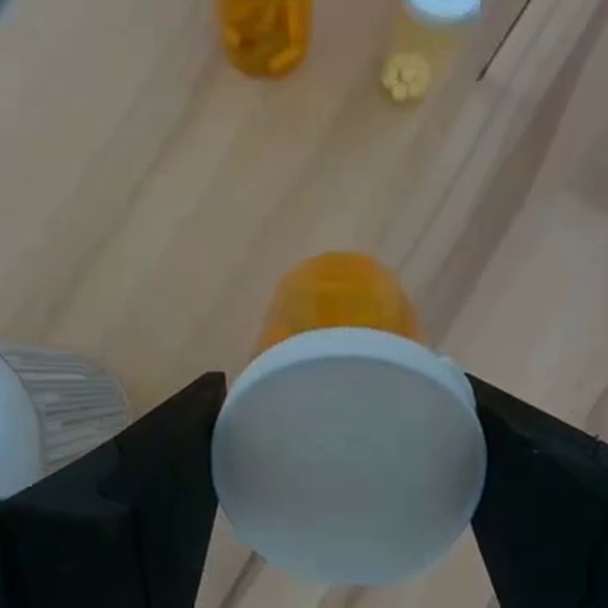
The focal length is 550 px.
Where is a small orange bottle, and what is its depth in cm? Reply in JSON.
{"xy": [272, 49], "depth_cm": 22.1}
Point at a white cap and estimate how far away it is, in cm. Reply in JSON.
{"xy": [350, 456], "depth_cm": 8.5}
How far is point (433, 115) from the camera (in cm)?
23.3
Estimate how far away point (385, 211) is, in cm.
22.8
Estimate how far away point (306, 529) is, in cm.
8.8
